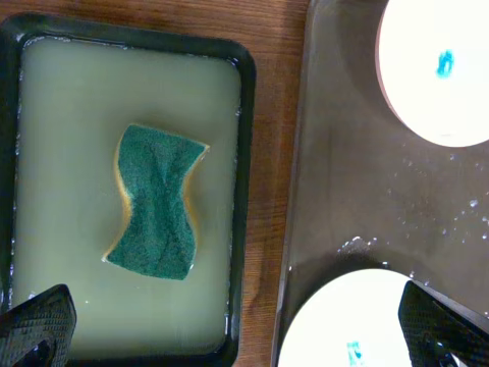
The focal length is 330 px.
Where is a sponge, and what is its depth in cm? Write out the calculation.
Position in the image: (151, 250)
Edges: (146, 275), (163, 132)
Size in the image = √((163 - 146)² + (275 - 132)²) = 144 px
Physical size ≈ 11.6 cm
Depth = focal length · physical size / size in the image = 330 · 11.6 / 144 = 26.6 cm
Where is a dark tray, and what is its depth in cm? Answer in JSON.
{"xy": [24, 27], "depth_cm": 23.6}
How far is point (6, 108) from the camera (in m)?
0.241
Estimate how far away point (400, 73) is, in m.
0.327
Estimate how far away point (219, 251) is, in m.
0.299
